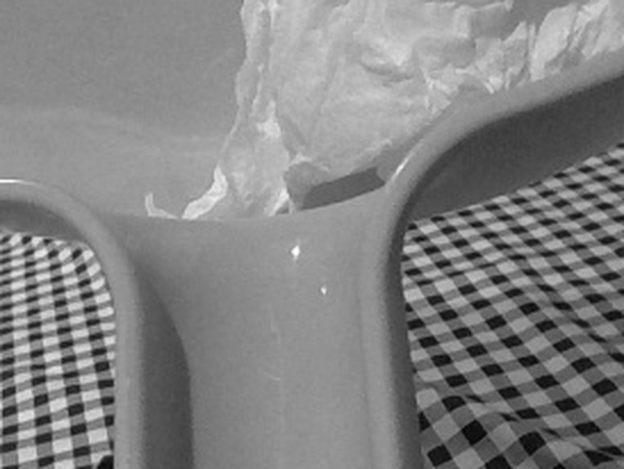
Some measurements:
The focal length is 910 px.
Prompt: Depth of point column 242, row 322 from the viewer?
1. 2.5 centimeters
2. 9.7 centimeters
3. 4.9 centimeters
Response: 2

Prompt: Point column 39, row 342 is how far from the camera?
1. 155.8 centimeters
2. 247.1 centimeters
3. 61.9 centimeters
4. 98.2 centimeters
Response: 3

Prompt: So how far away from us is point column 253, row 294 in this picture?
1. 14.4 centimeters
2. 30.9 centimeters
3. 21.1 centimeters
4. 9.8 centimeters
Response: 4

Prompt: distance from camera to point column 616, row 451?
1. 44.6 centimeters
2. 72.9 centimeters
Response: 1

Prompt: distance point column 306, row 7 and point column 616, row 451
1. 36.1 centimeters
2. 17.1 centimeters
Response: 1

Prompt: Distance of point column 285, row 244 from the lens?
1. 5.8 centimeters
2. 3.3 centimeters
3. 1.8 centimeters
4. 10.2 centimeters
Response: 4

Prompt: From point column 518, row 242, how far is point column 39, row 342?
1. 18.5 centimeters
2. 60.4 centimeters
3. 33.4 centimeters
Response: 3

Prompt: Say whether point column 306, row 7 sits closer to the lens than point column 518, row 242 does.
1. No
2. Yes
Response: 2

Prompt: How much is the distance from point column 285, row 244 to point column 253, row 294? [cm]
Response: 0.7 centimeters

